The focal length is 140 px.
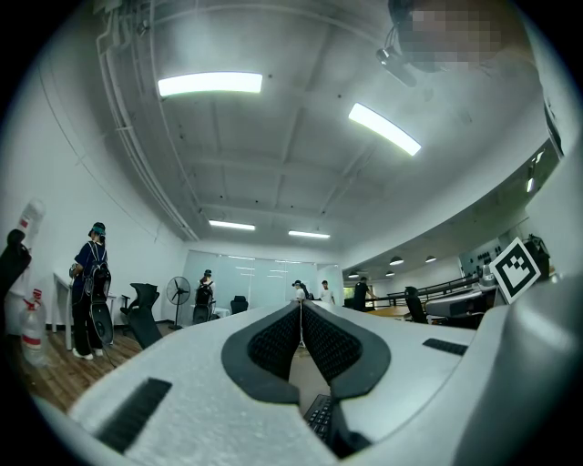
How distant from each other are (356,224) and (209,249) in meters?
5.029

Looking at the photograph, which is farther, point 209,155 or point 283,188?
point 283,188

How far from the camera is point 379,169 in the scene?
2826 millimetres

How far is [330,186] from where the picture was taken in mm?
3409

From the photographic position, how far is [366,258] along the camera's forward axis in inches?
153.48

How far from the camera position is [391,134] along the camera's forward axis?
1.275m

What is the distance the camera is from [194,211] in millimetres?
3630

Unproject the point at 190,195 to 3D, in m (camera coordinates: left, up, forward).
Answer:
(2.911, 1.054, 3.210)

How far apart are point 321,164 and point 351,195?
136.1 cm

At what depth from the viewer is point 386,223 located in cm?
330.9

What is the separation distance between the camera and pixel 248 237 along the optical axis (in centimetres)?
463.2

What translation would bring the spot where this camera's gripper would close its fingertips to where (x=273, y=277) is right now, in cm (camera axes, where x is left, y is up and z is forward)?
(71.1, -134.4, 410.7)

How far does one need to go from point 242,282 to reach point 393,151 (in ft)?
16.948

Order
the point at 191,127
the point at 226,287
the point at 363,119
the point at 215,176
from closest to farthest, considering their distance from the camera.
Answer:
the point at 363,119 → the point at 191,127 → the point at 215,176 → the point at 226,287

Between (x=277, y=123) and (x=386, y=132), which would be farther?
(x=277, y=123)

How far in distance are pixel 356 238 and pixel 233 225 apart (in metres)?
3.838

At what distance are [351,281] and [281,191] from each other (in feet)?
18.919

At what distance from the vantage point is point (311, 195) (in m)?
3.740

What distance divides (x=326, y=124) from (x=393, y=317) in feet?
10.988

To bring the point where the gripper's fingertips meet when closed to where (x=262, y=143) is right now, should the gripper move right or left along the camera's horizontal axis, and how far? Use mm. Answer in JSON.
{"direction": "left", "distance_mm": 668}

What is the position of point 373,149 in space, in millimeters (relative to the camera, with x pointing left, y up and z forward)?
(-1567, 1684, 2309)

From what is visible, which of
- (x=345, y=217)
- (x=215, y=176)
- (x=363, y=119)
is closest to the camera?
(x=363, y=119)

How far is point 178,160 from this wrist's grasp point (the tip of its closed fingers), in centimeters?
285.7

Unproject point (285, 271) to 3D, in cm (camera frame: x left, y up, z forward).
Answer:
(33.8, -126.3, 439.5)

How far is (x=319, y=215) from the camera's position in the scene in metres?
4.423

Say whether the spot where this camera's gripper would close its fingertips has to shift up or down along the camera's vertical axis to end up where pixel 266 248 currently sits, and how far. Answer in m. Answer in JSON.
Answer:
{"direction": "down", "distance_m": 0.456}
